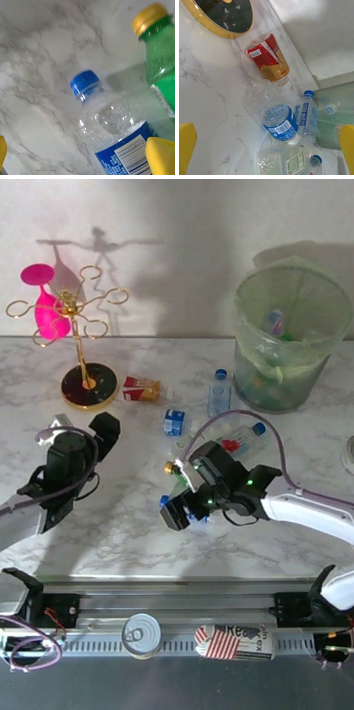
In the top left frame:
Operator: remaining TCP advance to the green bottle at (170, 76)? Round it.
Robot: Around 3 cm.
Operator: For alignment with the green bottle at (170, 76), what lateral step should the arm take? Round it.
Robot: Right 7 cm.
